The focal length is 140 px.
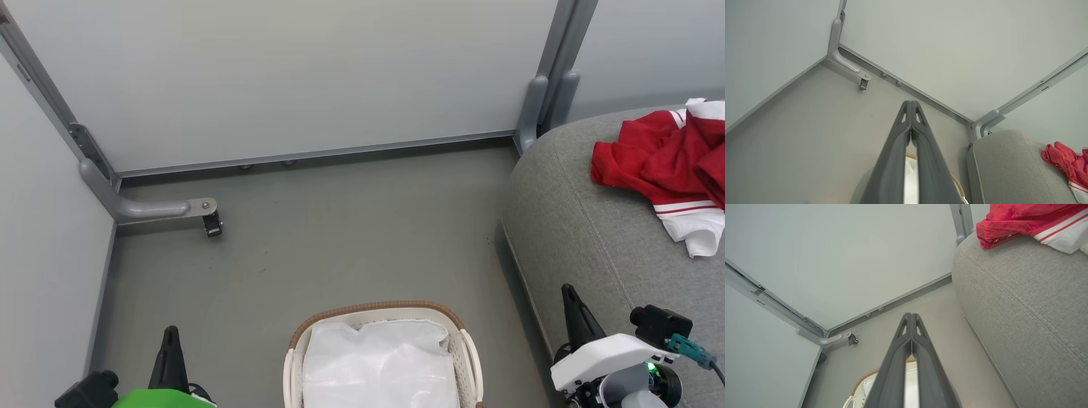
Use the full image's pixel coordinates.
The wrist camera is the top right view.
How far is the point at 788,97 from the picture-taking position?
16.63 inches

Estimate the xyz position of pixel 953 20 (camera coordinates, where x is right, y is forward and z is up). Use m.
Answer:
(0.180, 0.523, 0.296)

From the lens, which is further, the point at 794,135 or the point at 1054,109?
the point at 1054,109

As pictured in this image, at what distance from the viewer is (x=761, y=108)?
14.66 inches

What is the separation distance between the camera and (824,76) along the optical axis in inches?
20.90

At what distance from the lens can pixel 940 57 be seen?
0.64 metres

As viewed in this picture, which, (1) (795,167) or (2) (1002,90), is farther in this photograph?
(2) (1002,90)

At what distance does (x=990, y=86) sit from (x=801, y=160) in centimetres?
80.8

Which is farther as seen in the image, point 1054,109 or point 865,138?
point 1054,109

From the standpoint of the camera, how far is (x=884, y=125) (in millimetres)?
565

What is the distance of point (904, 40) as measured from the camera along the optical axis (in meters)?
0.61

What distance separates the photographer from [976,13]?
0.49 m

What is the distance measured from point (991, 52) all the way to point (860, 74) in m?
0.57

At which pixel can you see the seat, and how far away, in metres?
[1008,167], 0.486 metres

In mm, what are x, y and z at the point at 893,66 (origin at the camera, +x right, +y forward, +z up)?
(-64, 721, 164)

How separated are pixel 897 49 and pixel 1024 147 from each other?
65.2 centimetres

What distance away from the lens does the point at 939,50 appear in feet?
2.02

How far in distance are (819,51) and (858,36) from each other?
20.0cm
